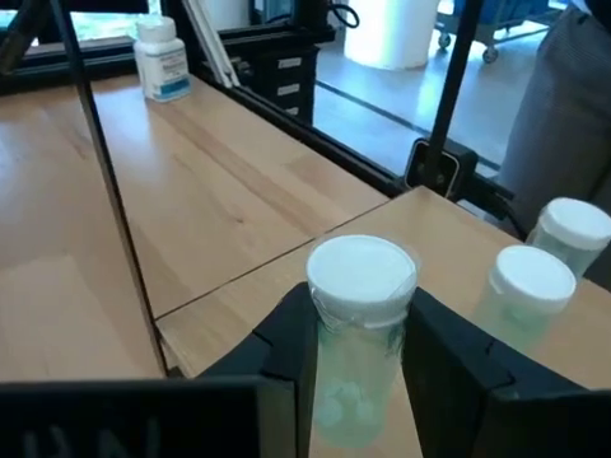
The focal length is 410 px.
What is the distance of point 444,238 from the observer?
0.813 ft

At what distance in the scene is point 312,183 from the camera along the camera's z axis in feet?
1.21

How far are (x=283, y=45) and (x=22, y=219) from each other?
493 mm

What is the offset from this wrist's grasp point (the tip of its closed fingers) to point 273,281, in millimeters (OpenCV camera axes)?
(-32, 7, 104)

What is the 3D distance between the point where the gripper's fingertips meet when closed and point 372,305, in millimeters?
21

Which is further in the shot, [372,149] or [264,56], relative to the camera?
[372,149]

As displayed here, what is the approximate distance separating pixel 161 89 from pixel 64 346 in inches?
13.29

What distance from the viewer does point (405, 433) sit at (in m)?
0.15

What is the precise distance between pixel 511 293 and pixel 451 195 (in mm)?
201

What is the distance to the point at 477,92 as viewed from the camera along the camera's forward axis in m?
2.93

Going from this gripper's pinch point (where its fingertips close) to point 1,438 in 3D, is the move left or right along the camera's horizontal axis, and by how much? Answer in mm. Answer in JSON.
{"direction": "left", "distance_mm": 43}

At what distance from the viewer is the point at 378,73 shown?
10.632 feet

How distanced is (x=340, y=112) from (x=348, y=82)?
584 mm

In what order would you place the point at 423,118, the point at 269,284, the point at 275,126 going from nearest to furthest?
the point at 269,284, the point at 275,126, the point at 423,118

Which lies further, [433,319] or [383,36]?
[383,36]

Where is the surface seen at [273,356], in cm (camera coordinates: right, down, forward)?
(-0.5, 2.1, 6.6)

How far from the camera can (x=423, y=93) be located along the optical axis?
2.94m

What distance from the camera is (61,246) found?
0.961ft

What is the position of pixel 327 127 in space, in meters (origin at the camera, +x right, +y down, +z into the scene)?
(0.132, -0.588, 2.398)

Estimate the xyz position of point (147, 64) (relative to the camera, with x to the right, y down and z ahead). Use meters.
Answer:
(-0.175, -0.183, 0.466)

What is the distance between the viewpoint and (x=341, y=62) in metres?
3.38

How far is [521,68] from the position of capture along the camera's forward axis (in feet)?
11.32

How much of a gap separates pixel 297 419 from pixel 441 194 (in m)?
0.29

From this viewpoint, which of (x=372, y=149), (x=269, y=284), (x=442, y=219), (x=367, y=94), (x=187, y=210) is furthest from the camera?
(x=367, y=94)

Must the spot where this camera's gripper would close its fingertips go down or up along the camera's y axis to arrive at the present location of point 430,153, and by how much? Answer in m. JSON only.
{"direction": "up", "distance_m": 0.078}

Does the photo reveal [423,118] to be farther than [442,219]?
Yes

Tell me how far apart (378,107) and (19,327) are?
2663 millimetres
